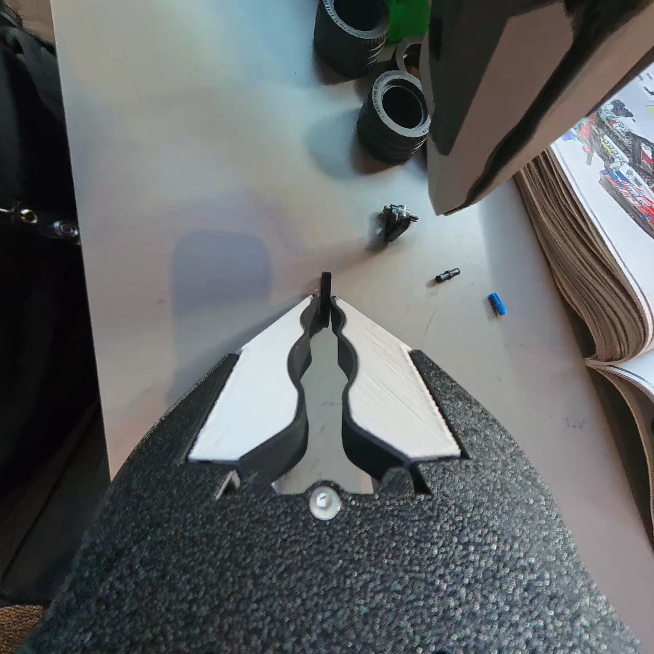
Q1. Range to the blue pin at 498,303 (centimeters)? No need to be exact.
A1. 18 cm or so.

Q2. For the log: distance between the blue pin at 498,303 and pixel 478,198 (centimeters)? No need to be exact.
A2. I get 8 cm.

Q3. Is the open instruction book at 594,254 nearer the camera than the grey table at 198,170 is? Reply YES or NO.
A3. NO

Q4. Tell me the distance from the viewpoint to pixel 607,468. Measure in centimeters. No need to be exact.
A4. Depth: 19 cm.

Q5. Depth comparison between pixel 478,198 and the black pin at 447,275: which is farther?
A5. The black pin at 447,275 is more distant.

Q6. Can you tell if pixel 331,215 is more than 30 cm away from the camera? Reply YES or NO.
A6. NO

